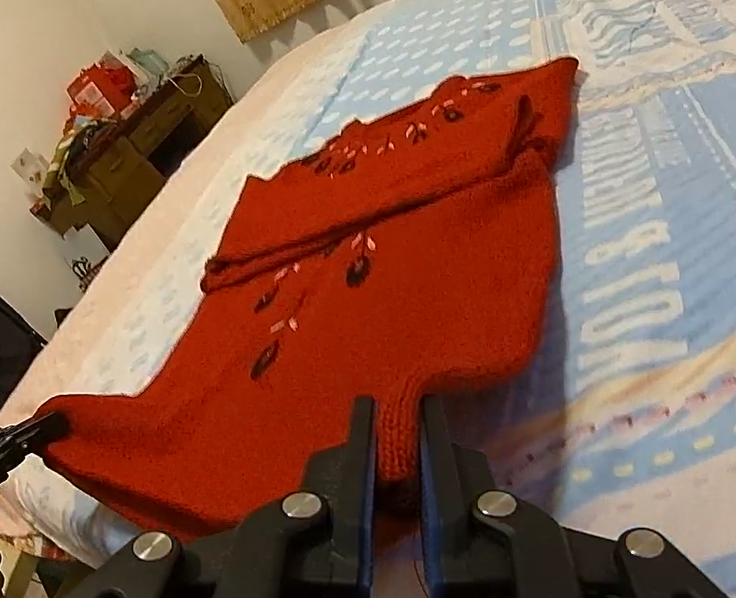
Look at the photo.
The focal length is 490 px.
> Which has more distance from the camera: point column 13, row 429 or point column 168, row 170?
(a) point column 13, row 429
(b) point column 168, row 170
b
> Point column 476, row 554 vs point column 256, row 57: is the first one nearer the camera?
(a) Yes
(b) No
a
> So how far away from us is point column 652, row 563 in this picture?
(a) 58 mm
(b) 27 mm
a
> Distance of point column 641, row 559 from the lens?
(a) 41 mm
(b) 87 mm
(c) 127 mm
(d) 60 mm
d
